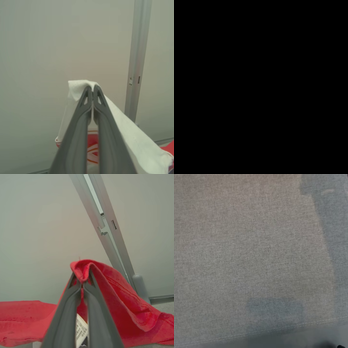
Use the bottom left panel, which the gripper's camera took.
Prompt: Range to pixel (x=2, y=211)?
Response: Estimated at 44.0 cm.

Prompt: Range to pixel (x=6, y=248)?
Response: Estimated at 53.4 cm.

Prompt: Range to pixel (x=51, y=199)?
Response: Estimated at 39.8 cm.

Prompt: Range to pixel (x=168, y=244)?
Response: Estimated at 43.7 cm.

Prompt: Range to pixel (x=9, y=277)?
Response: Estimated at 63.8 cm.

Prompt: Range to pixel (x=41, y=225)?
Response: Estimated at 45.3 cm.

